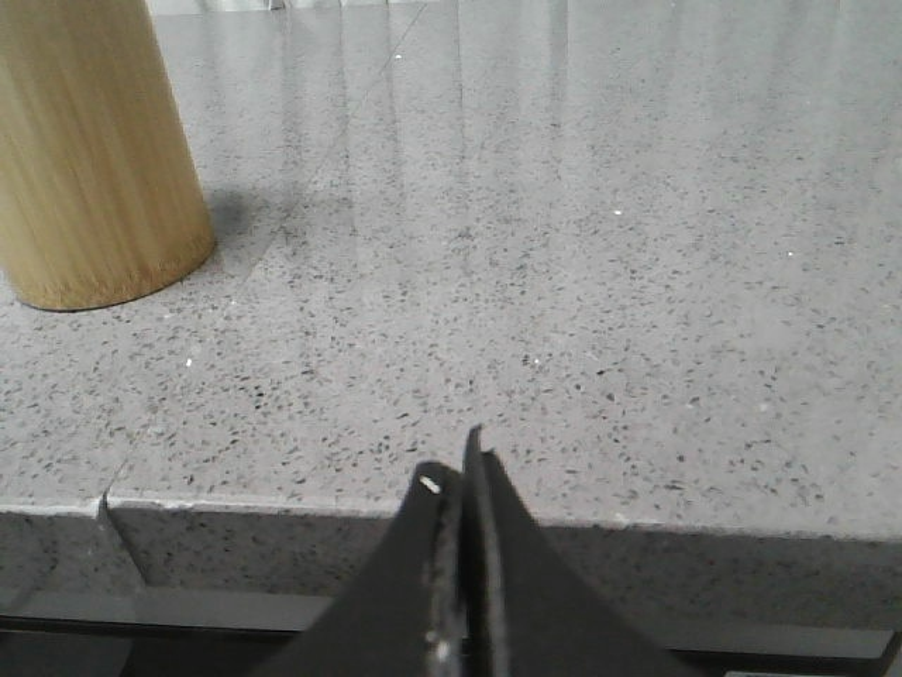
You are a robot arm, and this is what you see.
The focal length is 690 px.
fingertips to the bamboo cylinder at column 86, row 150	8in
